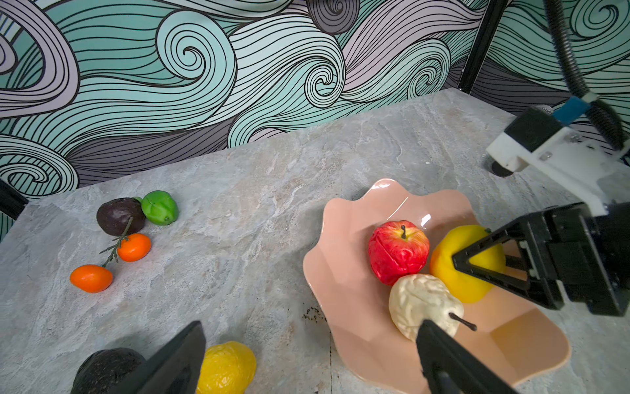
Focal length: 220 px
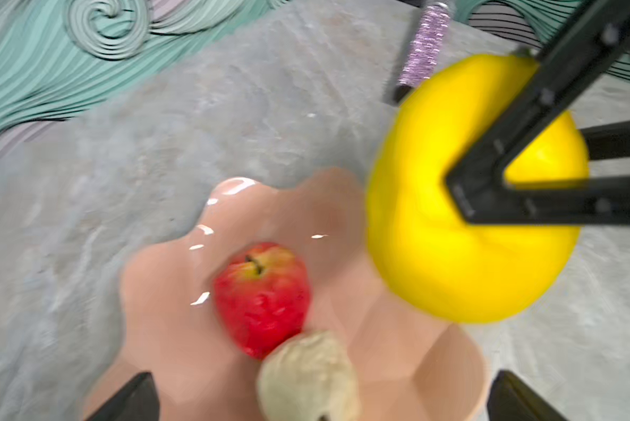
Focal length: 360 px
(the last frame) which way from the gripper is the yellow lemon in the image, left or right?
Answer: Right.
